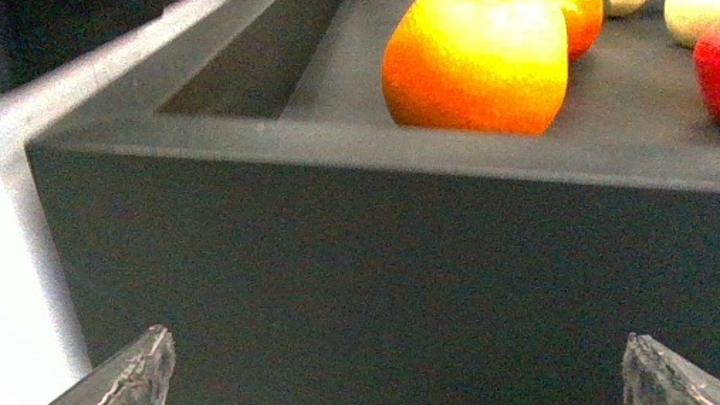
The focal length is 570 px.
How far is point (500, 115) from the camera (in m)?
0.246
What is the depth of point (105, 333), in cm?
18.5
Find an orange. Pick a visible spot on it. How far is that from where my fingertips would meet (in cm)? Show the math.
Where the fingertips would meet: pixel (397, 351), depth: about 10.2 cm
Orange: pixel (475, 47), depth: about 23.7 cm
Forward = object depth - fingertip depth = 23.7 - 10.2 = 13.5 cm
Right of the fingertips: about 4.5 cm
Down from the fingertips: about -9.8 cm
Distance = sqrt(forward^2 + right^2 + down^2) = sqrt(13.5^2 + 4.5^2 + (-9.8)^2) = 17.3 cm
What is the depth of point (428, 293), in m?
0.166
